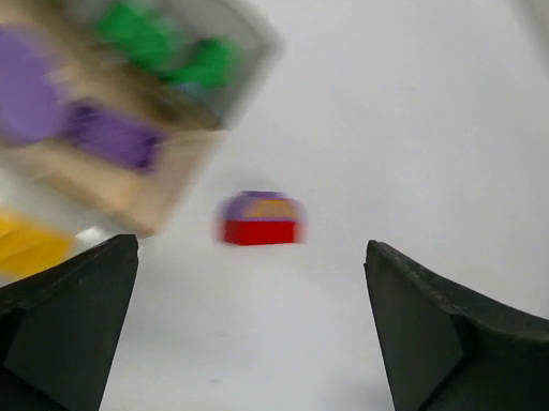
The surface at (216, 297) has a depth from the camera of 35.5 cm.
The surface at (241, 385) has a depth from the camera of 37.7 cm.
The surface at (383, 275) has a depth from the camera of 12.7 cm.
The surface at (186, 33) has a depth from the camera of 29.5 cm.
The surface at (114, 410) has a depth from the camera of 30.5 cm.
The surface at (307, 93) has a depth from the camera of 41.3 cm.
